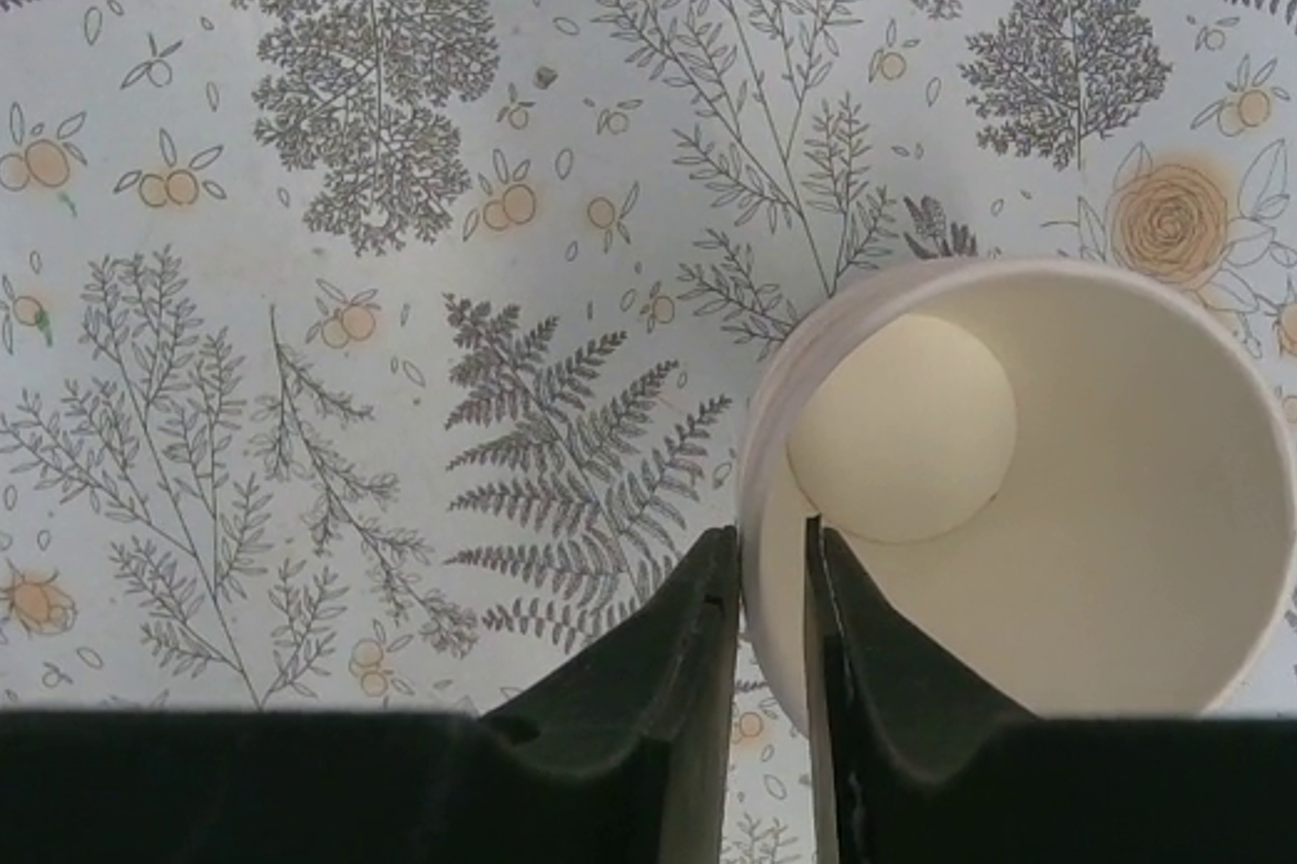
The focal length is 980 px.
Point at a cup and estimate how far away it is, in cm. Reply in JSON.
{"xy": [1041, 446], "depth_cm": 23.2}
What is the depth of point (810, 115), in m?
0.29
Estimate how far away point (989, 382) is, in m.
0.24
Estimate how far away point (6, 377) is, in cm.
28.6
